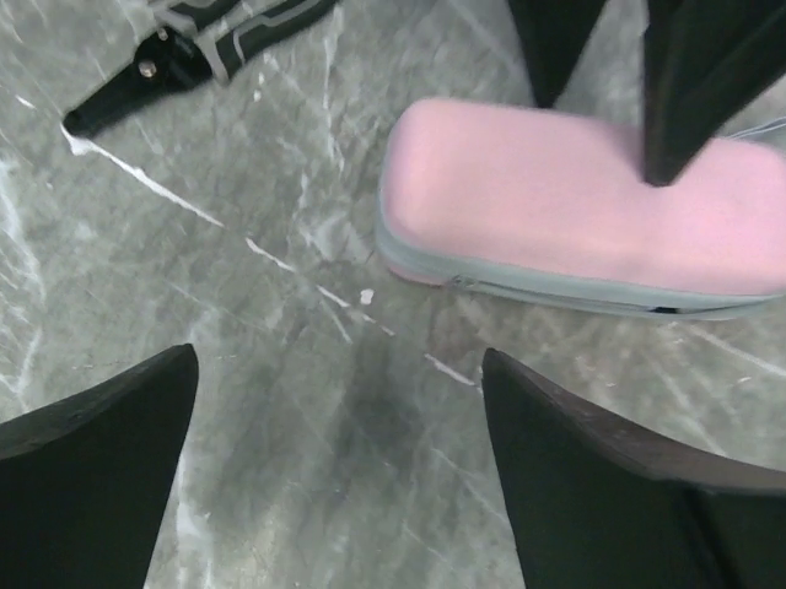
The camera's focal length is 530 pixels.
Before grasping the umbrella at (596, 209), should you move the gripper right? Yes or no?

yes

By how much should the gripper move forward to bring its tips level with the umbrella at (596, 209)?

74 millimeters

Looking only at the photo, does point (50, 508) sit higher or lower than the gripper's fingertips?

lower

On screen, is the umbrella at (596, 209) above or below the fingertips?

above

